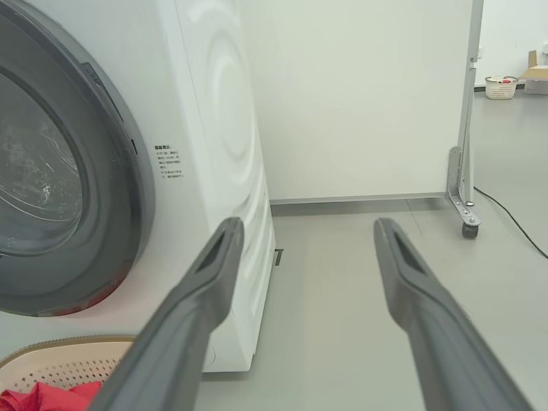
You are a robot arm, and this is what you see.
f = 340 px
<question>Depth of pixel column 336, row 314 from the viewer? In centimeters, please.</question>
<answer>76.3cm, roughly.</answer>
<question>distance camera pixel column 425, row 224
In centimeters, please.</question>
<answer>The depth is 106.4cm.</answer>
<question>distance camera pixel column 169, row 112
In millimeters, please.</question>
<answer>The depth is 433mm.</answer>
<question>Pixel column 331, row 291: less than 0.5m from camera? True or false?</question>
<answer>false</answer>
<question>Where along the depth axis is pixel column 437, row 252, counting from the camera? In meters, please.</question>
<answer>Its depth is about 0.909m.</answer>
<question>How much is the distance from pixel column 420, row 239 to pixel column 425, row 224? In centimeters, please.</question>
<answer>Around 10.7cm.</answer>
